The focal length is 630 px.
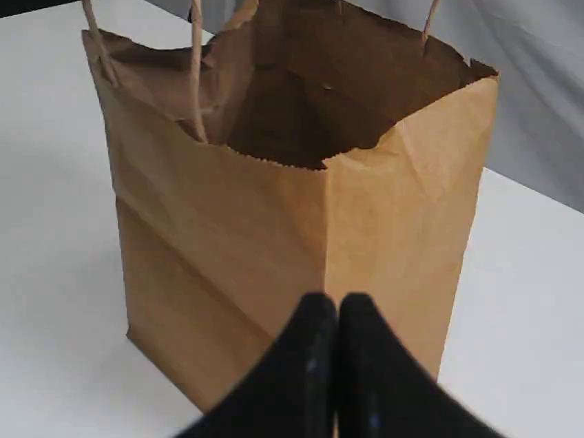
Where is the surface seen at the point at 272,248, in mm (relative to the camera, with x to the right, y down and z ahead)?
(-9, 14, 301)

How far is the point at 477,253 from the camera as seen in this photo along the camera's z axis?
2.071 ft

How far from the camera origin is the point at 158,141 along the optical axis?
0.314 m

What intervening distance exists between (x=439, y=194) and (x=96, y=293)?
360 mm

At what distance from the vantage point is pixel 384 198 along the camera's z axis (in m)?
0.294

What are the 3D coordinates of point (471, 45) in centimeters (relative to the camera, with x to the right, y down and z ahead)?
(40.0, -38.7, 136.0)

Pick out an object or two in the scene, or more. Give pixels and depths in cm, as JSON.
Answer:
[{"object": "bag", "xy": [275, 202], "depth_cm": 27.7}]

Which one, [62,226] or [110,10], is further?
[110,10]

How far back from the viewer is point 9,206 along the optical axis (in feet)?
2.178

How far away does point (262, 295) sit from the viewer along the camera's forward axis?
0.333 m

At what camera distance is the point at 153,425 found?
475mm

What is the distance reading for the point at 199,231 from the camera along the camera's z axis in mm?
340

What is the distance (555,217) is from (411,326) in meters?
0.364

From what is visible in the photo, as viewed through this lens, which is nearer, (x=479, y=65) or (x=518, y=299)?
(x=479, y=65)

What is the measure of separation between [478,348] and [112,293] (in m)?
0.325

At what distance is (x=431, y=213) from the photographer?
334 millimetres

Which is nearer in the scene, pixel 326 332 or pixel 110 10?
pixel 326 332

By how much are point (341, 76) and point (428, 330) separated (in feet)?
0.617
